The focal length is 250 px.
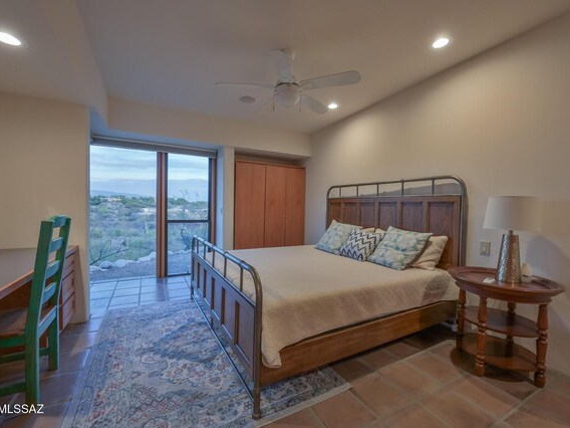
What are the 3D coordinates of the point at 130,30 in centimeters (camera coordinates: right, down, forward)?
(-127, -151, 207)

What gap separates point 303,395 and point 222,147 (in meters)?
3.58

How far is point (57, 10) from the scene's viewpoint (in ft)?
5.10

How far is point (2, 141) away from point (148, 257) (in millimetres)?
2527

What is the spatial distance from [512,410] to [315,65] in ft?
10.3

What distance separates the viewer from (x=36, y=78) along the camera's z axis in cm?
208

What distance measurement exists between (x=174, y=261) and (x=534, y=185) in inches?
189

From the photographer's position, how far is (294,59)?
2.53 meters

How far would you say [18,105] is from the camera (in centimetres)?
237

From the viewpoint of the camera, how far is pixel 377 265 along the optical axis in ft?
8.87

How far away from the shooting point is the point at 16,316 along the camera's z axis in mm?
1602

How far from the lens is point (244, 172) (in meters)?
4.38

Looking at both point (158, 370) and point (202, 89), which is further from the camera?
point (202, 89)

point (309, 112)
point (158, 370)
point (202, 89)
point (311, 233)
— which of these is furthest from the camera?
point (311, 233)

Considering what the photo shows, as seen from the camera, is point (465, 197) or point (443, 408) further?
point (465, 197)

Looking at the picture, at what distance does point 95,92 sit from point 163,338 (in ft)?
8.37

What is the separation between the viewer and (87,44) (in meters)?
2.14

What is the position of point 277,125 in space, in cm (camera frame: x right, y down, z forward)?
(-14, -153, 440)

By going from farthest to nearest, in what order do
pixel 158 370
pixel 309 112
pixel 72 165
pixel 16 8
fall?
pixel 309 112
pixel 72 165
pixel 158 370
pixel 16 8

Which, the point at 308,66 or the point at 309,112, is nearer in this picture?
the point at 308,66

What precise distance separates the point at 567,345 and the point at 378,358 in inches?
54.5

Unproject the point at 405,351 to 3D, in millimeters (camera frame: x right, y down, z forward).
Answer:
(1074, 1222, 2304)

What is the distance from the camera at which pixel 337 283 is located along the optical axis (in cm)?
204
